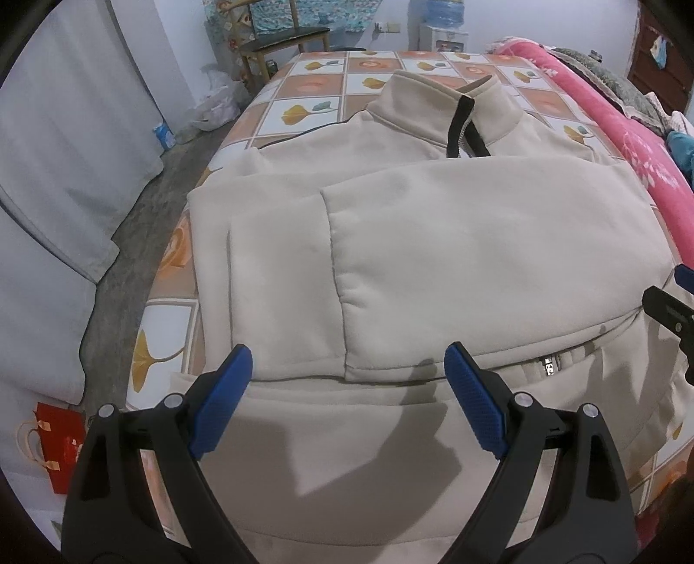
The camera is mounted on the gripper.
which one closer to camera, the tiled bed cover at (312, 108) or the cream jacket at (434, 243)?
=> cream jacket
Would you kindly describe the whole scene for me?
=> A pale, zippered garment lies partly folded on a surface covered in a tile-like print with yellow leaf shapes, with dark gripper fingers tipped in blue in the foreground. Pale curtains hang on the left above a grey floor, where a small red bag stands. A chair and a water dispenser are at the back, and pink patterned fabric lies along the right side.
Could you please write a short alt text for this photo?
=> A robot gripper's view of a folded cream garment lying on a tile-patterned surface.
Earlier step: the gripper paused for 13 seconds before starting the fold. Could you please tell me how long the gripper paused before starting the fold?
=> 13 seconds
